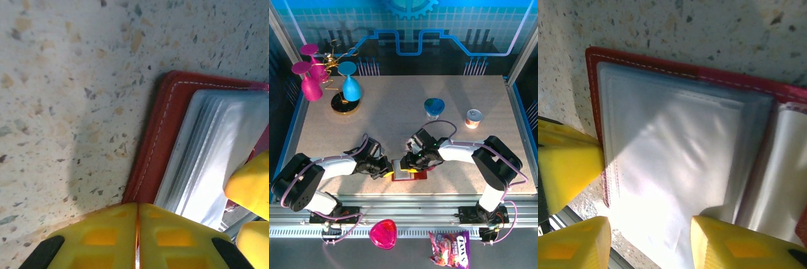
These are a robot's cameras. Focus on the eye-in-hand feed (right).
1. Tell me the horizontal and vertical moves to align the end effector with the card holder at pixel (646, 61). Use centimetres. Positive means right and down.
[-0.2, -6.1]
